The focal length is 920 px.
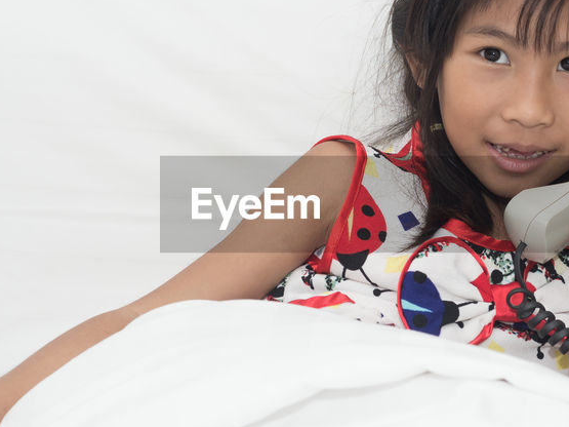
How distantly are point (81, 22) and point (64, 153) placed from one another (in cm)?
15

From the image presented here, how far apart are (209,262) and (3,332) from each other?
10.0 inches

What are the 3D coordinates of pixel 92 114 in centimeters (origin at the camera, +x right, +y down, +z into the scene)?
(-21, -11, 103)

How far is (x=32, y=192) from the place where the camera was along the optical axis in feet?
3.39

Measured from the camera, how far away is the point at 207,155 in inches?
40.3

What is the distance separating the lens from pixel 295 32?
3.33ft

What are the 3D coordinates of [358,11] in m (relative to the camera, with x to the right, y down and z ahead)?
(0.08, -0.22, 1.01)

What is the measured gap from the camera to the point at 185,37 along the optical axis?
102 cm

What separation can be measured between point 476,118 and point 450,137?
46 mm

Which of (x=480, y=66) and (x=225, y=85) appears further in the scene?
(x=225, y=85)

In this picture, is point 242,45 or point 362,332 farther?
point 242,45

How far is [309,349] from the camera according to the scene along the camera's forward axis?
631 millimetres

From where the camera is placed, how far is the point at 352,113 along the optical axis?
3.34 ft

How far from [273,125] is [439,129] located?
0.19m

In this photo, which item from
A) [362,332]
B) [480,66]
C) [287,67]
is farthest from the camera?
[287,67]

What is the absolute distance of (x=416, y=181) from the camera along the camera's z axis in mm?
961

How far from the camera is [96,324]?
2.96ft

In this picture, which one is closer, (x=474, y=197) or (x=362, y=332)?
(x=362, y=332)

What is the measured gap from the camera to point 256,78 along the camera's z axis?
102 centimetres

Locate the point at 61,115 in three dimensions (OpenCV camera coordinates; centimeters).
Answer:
(-24, -11, 103)

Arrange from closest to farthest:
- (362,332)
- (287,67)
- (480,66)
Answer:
(362,332)
(480,66)
(287,67)

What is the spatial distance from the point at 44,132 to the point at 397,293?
1.40ft

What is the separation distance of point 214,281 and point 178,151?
18 centimetres
